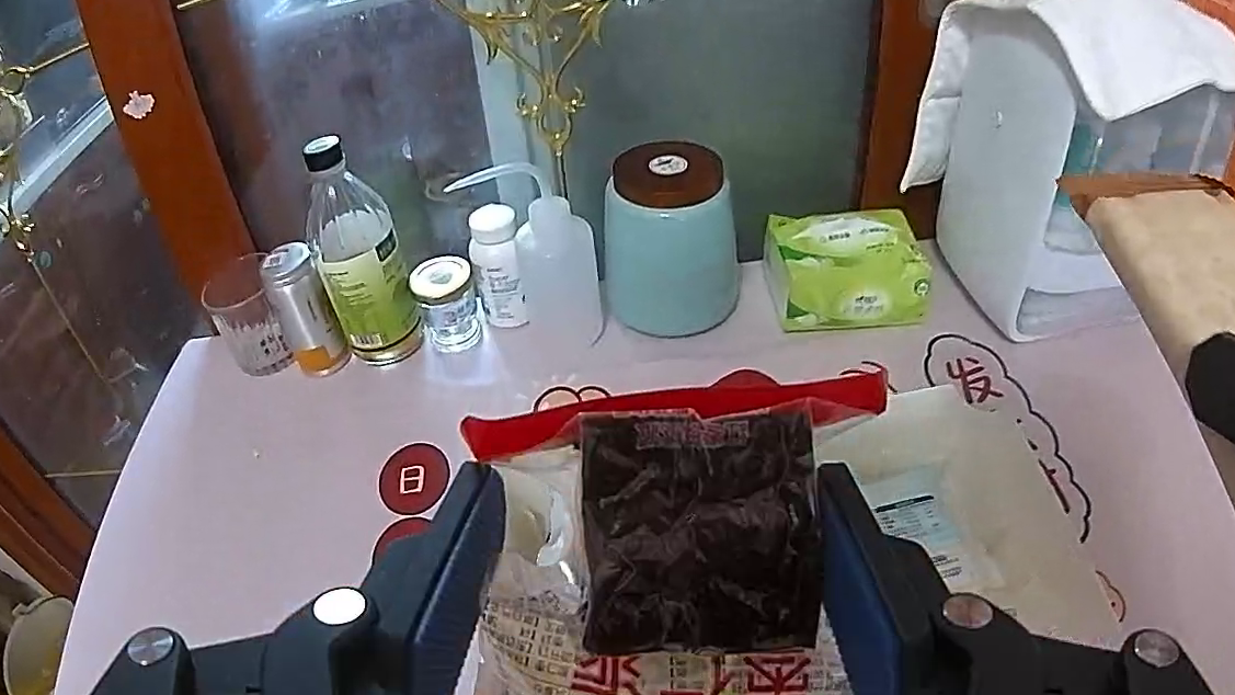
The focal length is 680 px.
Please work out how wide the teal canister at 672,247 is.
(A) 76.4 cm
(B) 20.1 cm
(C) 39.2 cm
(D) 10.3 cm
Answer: (D) 10.3 cm
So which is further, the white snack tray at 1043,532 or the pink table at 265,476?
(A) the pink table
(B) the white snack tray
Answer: (A) the pink table
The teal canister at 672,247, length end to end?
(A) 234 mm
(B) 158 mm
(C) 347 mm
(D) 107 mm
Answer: (B) 158 mm
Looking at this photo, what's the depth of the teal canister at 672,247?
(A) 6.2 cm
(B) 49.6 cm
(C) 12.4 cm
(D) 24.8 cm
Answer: (B) 49.6 cm
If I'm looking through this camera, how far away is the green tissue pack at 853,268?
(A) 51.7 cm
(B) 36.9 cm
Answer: (A) 51.7 cm
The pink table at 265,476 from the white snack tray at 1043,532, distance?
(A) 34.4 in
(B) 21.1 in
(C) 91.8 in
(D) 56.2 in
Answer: (B) 21.1 in
